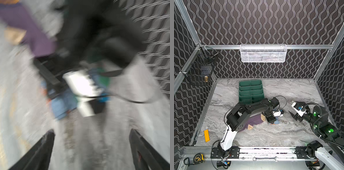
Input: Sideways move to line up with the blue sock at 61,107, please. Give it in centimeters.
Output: left 7.4 centimeters
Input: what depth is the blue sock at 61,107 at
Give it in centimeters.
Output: 24.5 centimeters
